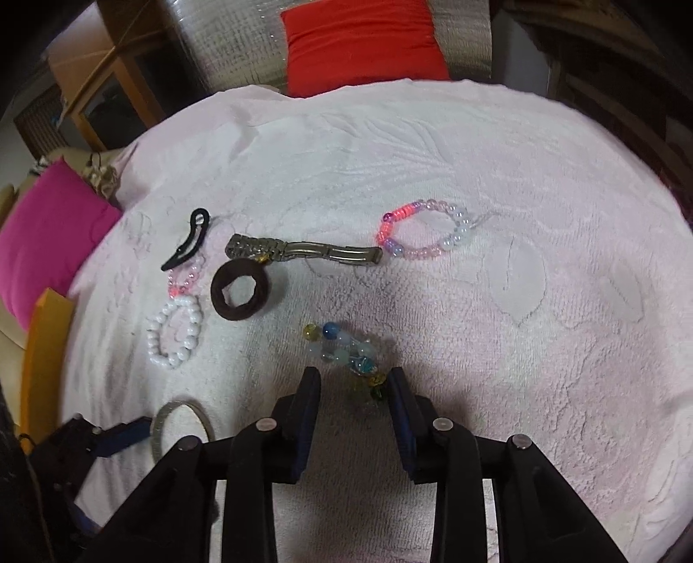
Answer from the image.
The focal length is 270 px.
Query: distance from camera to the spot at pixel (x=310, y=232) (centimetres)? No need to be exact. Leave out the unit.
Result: 18
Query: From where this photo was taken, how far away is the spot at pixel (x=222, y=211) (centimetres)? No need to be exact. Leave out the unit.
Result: 23
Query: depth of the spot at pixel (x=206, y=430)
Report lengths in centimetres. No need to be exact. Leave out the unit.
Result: 13
